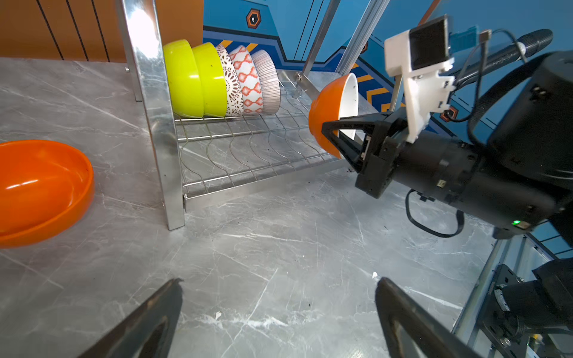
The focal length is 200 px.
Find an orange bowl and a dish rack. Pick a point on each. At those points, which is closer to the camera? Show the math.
Orange bowl: at (46, 178), depth ≈ 22.9 cm
Dish rack: at (221, 159), depth ≈ 36.6 cm
Depths: 22.9 < 36.6
Closer: orange bowl
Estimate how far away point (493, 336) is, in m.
0.33
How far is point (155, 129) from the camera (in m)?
0.16
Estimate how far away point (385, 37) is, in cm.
72.1
